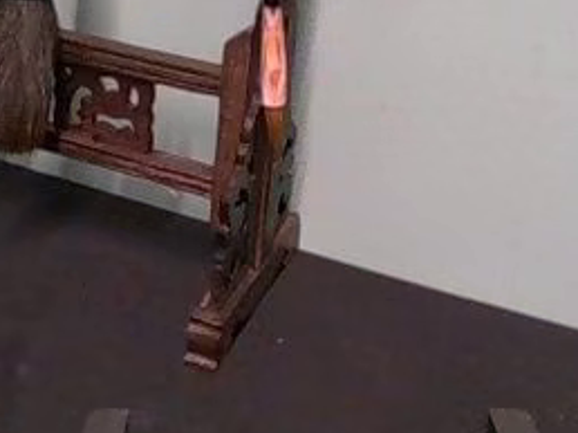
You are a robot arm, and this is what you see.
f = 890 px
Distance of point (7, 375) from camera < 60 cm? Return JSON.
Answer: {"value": true}
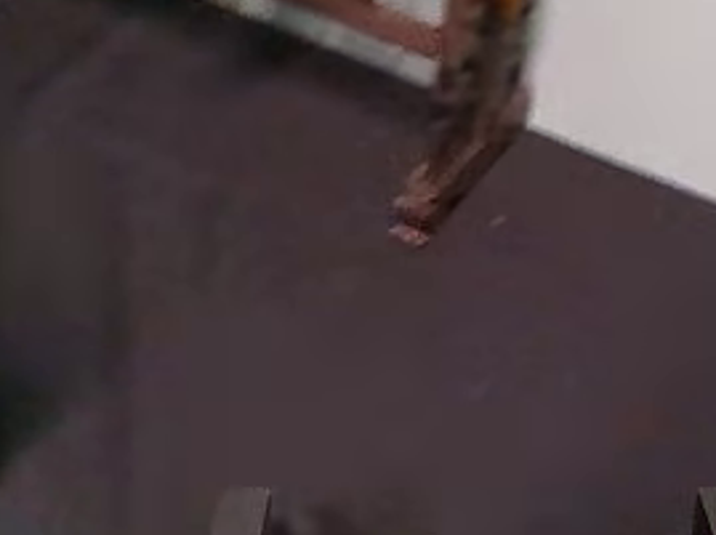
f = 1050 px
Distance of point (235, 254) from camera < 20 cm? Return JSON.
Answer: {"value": false}
